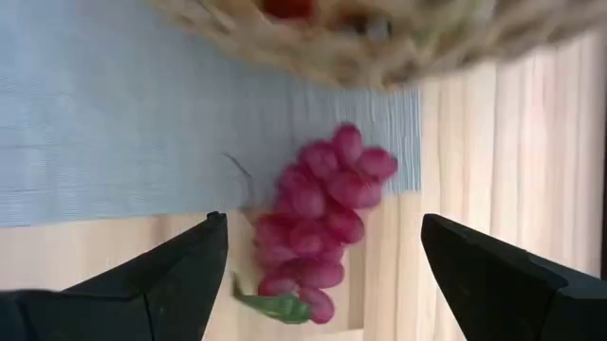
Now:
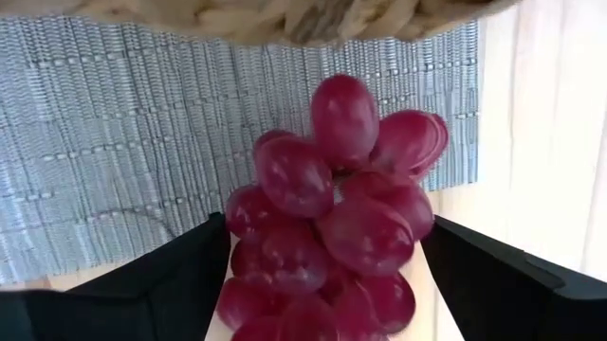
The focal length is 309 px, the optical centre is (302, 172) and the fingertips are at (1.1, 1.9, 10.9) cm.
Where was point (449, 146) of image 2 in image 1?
[401, 166]
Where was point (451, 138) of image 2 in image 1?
[404, 161]
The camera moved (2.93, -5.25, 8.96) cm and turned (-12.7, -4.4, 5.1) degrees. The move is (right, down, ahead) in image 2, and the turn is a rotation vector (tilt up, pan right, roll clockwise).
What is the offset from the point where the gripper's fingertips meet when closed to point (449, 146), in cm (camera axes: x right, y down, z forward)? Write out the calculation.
Match in image 1: (401, 166)
Lens distortion: small
With the camera's turn undone = (401, 166) rotated by (12.7, 4.4, -5.1) degrees = (428, 84)
Shift in y = 84 - 146 = -62 px
Pixels from centre = 84 - 172 = -88 px
Depth = (focal length * move down - pixels from centre * move ahead) / shift = (309 * (-5.25) - (-88) * 8.96) / (-62) = (-1622.25 - (-788.48)) / (-62) = -833.77 / (-62) = 13.4 cm
Right of the camera = (x - centre x) * depth / focal length = (449 - 302) * 13.4 / 309 = 6.4 cm
Down from the camera = (y - centre y) * depth / focal length = (146 - 172) * 13.4 / 309 = -1.1 cm
From the fingertips = (right, down, depth) - fingertips = (6.4, -1.1, 13.4) - (1.1, 1.9, 10.9) = (5.3, -3.0, 2.5) cm
Would the fingertips close on that exact spot? no
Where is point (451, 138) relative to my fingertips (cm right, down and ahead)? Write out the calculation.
Match in image 1: (404, 161)
Lens distortion: small
With the camera's turn undone = (404, 161) rotated by (12.7, 4.4, -5.1) degrees = (431, 78)
Shift in y = 78 - 138 = -60 px
Pixels from centre = 78 - 172 = -94 px
Depth = (focal length * move down - pixels from centre * move ahead) / shift = (309 * (-5.25) - (-94) * 8.96) / (-60) = (-1622.25 - (-842.24)) / (-60) = -780.01 / (-60) = 13.0 cm
Right of the camera = (x - centre x) * depth / focal length = (451 - 302) * 13.0 / 309 = 6.3 cm
Down from the camera = (y - centre y) * depth / focal length = (138 - 172) * 13.0 / 309 = -1.4 cm
From the fingertips = (right, down, depth) - fingertips = (6.3, -1.4, 13.0) - (1.1, 1.9, 10.9) = (5.2, -3.3, 2.1) cm
Would the fingertips close on that exact spot? no
